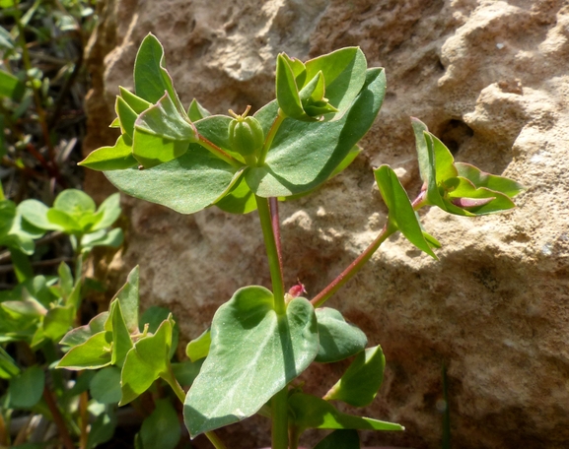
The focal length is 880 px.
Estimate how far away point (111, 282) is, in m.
0.168
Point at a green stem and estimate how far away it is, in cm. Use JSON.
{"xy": [271, 254], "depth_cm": 11.4}
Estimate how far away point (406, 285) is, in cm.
13.0
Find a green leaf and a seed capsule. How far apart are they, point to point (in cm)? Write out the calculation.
Green leaf: at (249, 357), depth ≈ 11.1 cm
Seed capsule: at (246, 135), depth ≈ 10.7 cm
Offset in the image plane ≈ 2.8 cm
Depth offset = 11.1 − 10.7 = 0.4 cm
Total distance = √(offset in the image plane² + depth offset²) = √(2.8² + 0.4²) = 2.8 cm
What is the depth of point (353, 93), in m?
0.111
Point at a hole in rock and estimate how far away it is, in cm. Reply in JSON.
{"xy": [455, 134], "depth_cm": 13.4}
